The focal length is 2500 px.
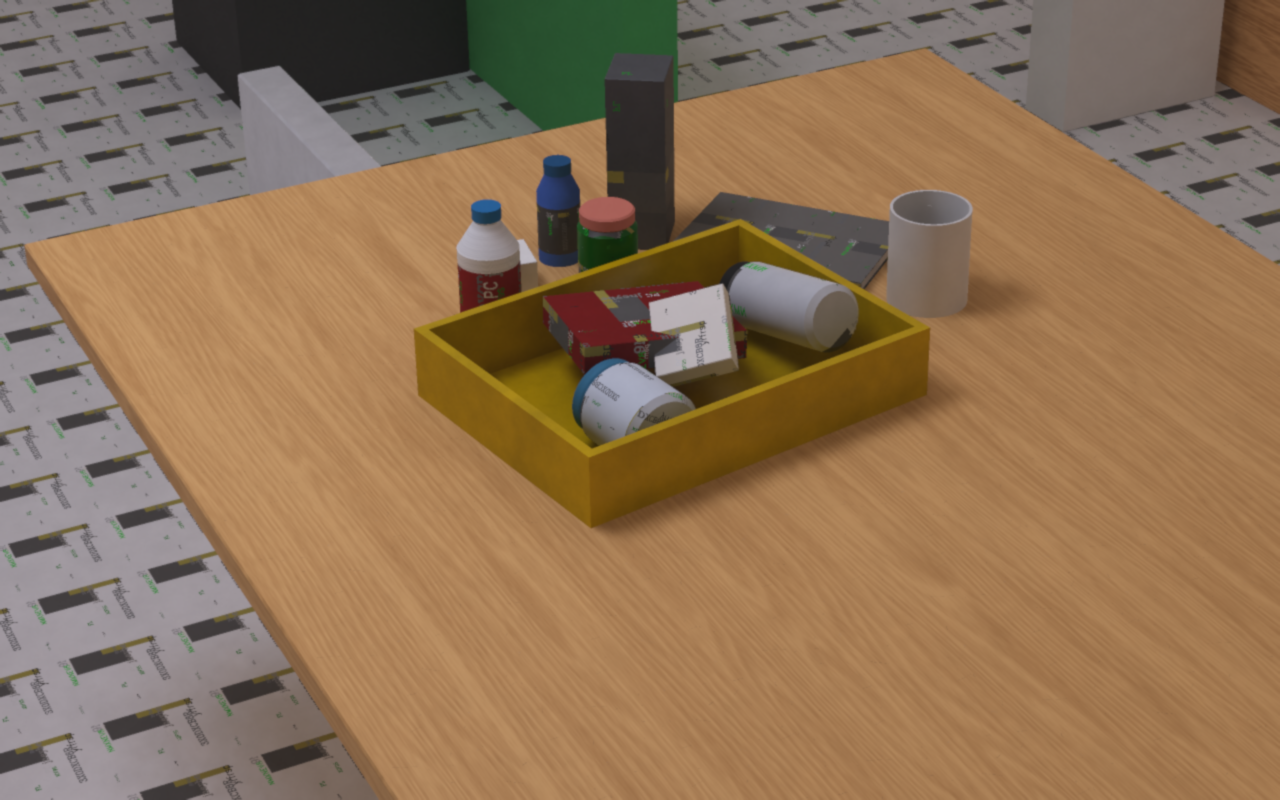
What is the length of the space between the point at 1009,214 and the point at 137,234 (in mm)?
973

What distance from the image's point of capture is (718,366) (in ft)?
7.74

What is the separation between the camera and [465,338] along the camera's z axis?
245.6 centimetres

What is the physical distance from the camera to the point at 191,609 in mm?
3348

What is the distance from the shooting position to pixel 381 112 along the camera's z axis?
4.78 metres

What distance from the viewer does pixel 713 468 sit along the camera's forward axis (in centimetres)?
231.4

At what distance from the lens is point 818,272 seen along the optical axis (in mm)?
2520

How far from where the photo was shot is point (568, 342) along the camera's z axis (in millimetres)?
2405

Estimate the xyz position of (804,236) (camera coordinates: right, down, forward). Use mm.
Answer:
(179, -178, 2725)

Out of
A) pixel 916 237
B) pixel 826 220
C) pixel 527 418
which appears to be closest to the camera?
pixel 527 418

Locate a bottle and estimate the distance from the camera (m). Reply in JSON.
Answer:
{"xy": [487, 258], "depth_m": 2.488}

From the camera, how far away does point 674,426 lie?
89.04 inches

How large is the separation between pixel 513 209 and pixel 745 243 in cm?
33.5

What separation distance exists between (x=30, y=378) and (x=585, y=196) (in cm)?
138.7

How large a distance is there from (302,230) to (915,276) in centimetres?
69.7

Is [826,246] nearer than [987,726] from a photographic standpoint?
No

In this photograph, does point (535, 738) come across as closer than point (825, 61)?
Yes

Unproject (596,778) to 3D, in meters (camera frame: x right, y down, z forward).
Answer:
(-0.034, 0.294, 1.944)
